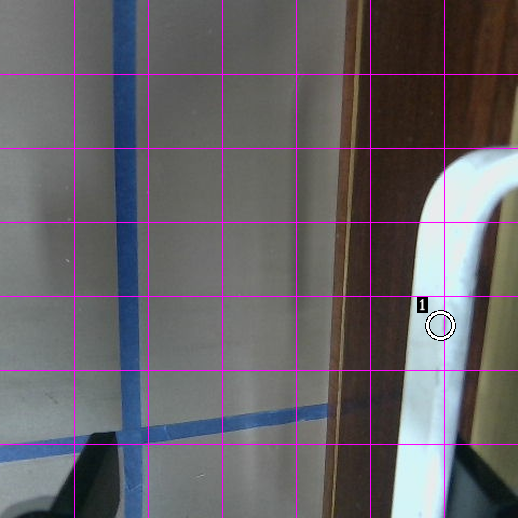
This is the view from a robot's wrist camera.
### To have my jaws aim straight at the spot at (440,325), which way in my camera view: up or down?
up

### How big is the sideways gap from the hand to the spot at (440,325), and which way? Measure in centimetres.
right: 4.4

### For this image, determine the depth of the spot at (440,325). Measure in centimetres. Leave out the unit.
13.2

